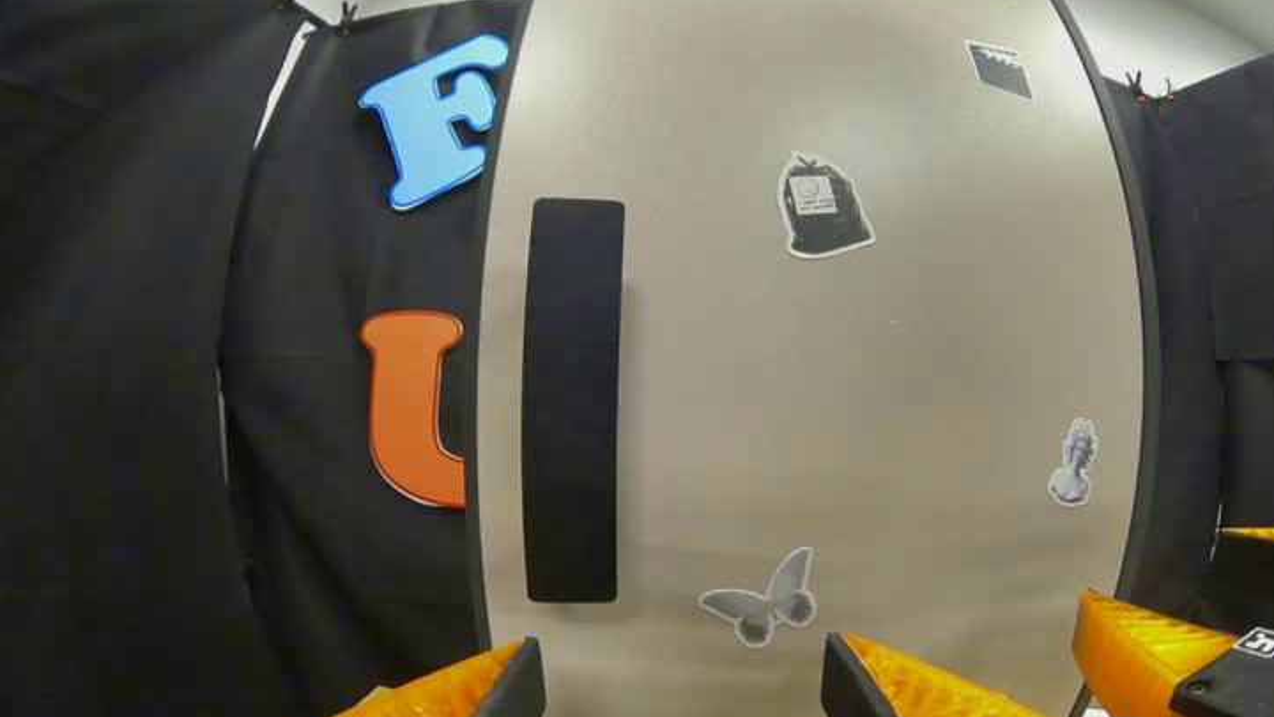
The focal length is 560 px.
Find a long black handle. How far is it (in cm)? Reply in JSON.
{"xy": [568, 385], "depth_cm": 22.1}
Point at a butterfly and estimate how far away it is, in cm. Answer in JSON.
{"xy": [749, 609], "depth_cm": 24.2}
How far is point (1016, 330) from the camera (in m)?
0.244
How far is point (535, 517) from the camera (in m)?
0.225
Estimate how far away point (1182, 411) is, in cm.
72.2
